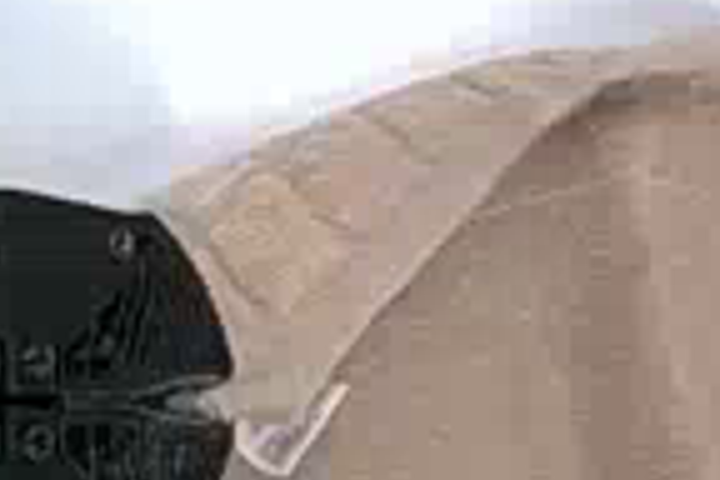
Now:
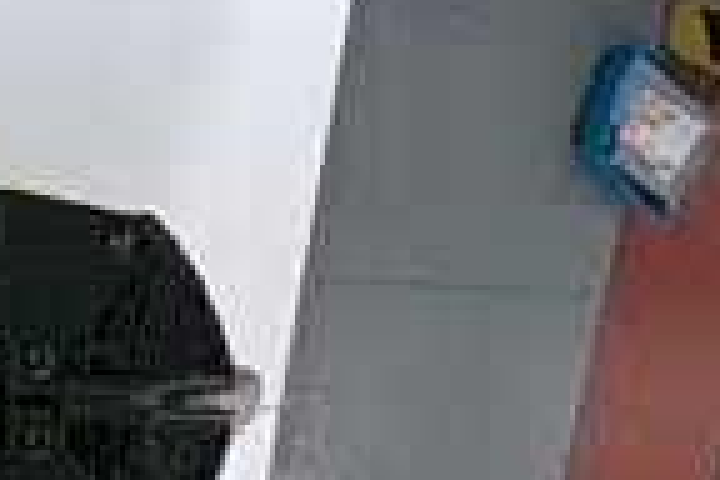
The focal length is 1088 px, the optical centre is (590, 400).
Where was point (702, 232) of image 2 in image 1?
out of view
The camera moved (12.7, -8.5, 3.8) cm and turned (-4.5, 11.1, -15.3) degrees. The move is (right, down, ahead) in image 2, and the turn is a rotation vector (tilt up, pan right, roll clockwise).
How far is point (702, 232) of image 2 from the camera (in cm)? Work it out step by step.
Same point in image 1: out of view, so can't triangulate
Estimated depth ≈ 249.3 cm
